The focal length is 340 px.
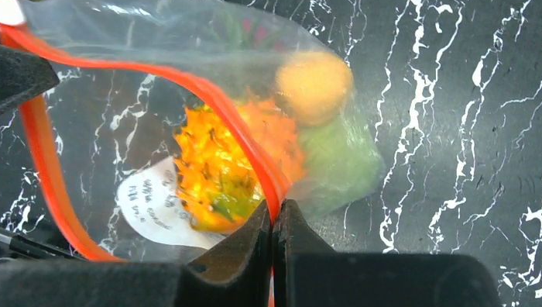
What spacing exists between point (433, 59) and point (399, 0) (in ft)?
0.241

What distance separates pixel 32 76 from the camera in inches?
6.03

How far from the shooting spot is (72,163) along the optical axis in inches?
17.93

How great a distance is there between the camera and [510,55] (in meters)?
0.333

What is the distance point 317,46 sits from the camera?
373mm

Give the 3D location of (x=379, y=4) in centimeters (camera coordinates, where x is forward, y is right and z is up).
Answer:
(36.3, 11.9, 16.2)

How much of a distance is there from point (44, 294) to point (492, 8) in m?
0.428

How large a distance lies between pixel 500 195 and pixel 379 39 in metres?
0.212

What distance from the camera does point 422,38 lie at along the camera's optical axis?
0.353 meters

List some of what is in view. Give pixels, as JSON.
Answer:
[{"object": "zipper", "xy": [40, 152]}]

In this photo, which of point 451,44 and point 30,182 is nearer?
point 451,44

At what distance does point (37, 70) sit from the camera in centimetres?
15.4

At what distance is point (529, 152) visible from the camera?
1.082ft

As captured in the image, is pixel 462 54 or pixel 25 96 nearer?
pixel 25 96

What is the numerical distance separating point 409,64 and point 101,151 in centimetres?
38.9

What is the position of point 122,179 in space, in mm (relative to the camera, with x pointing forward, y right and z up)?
(439, -188, -33)

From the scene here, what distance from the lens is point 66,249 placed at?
1.515 ft

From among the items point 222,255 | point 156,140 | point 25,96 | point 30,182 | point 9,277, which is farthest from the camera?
point 30,182
